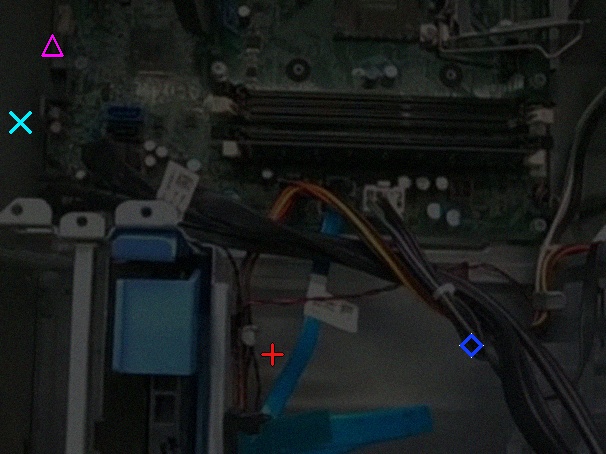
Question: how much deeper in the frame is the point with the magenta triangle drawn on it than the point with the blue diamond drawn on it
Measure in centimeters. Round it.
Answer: 7 cm

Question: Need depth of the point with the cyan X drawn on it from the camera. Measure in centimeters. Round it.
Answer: 30 cm

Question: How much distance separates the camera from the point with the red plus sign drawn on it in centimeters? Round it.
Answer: 34 cm

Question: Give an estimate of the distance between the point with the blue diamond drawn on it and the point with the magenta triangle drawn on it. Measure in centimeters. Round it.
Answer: 24 cm

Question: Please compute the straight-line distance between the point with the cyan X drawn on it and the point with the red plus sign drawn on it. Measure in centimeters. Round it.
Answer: 15 cm

